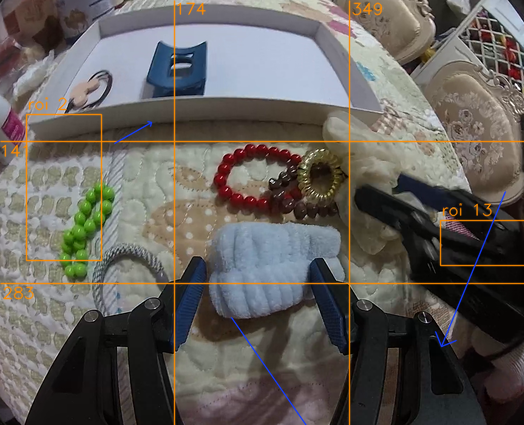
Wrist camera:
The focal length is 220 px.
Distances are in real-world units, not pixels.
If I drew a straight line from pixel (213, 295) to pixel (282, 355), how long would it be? 7.4 centimeters.
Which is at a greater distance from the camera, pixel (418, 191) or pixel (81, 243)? Pixel (418, 191).
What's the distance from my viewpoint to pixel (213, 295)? 10.0 centimeters.
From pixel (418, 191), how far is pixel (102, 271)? 23.6 centimeters.
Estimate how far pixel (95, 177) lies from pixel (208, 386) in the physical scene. 17.0 centimeters.
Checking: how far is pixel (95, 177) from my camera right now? 12.9 centimeters.
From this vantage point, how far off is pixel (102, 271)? 11.3 centimeters.
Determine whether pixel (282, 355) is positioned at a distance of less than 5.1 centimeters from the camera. No.
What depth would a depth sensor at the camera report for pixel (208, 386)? 10.8 centimeters.
